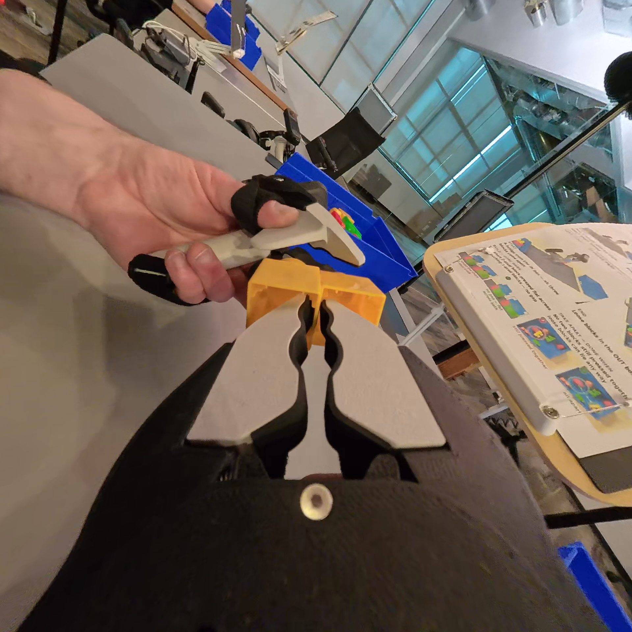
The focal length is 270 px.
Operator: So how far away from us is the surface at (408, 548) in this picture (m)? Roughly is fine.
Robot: 0.04 meters
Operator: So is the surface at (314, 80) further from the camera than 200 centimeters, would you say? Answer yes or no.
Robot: yes
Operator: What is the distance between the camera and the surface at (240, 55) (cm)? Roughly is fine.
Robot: 119 centimeters
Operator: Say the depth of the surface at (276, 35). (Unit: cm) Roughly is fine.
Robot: 383 centimeters
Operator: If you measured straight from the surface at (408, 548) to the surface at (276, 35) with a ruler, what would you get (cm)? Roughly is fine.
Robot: 561 centimeters
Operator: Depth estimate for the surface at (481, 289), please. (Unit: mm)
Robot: 348 millimeters
